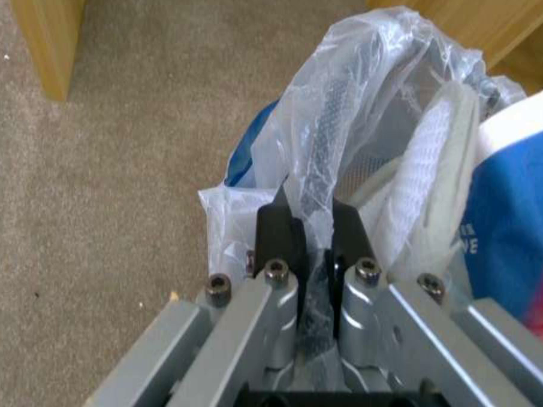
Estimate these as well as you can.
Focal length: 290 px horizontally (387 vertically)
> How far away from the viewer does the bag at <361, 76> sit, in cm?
The distance between the lens and the bag at <361, 76> is 14 centimetres.
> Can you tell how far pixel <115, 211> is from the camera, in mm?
From the viewpoint of this photo, pixel <115, 211> is 412 millimetres away.
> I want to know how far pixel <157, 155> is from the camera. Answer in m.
From the viewpoint of this photo, pixel <157, 155> is 0.46 metres away.
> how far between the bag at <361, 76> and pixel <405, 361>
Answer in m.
distance from the bag at <361, 76> to pixel <405, 361> is roughly 0.10 metres
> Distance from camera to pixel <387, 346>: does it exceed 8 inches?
nope
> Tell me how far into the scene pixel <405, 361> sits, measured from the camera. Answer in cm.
Pixel <405, 361> is at a depth of 8 centimetres.
